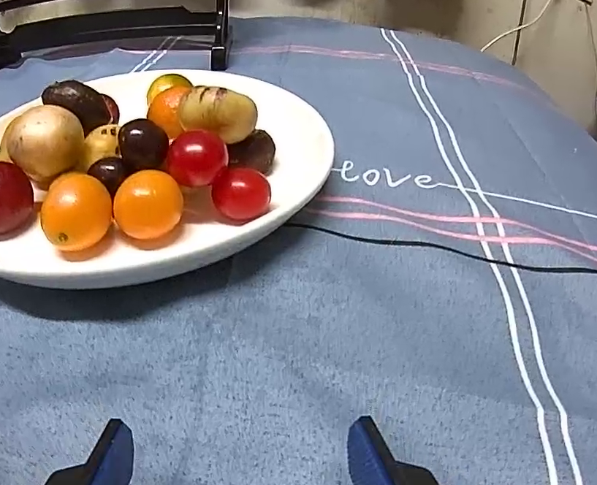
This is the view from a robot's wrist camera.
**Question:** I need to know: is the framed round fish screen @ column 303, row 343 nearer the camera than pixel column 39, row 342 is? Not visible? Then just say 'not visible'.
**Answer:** not visible

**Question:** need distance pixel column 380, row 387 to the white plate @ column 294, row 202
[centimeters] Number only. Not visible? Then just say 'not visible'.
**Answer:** 9.3

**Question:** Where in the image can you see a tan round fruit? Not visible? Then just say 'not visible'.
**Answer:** column 44, row 136

